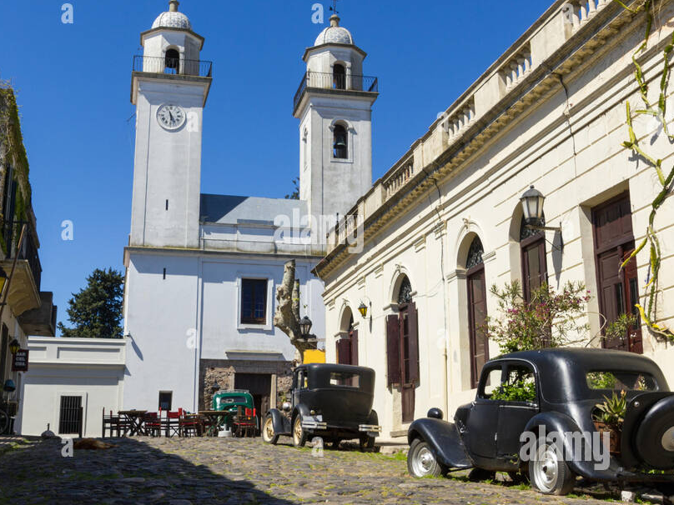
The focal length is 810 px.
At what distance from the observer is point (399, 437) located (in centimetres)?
1736

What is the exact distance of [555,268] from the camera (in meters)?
12.1

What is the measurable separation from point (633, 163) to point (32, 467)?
8.27 metres

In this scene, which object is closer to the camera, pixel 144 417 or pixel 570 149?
pixel 570 149

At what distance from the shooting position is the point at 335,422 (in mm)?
15030

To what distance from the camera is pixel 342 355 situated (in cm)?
2283

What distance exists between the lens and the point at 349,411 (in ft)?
49.9

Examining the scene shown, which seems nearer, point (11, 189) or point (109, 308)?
point (11, 189)

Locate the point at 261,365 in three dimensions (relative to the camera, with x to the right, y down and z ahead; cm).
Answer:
(-323, 484, 3456)

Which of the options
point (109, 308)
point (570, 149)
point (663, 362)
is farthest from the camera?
point (109, 308)

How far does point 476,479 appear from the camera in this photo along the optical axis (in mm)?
8929

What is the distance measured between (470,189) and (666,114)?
5448 millimetres

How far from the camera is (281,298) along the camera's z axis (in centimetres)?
2285

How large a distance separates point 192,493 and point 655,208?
254 inches

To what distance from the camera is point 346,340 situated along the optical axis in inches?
897

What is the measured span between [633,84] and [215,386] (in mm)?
26139

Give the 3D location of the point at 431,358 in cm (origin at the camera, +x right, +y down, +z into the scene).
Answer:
(189, 213, 1622)

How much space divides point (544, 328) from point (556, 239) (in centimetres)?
143

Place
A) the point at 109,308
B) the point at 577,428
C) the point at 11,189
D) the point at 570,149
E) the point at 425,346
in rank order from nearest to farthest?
the point at 577,428 < the point at 570,149 < the point at 425,346 < the point at 11,189 < the point at 109,308

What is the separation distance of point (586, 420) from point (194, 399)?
2797cm

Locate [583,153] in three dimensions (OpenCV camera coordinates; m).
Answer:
(3.51, -1.40, 11.67)

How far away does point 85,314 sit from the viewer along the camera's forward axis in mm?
56344

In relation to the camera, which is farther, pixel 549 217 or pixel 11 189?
pixel 11 189
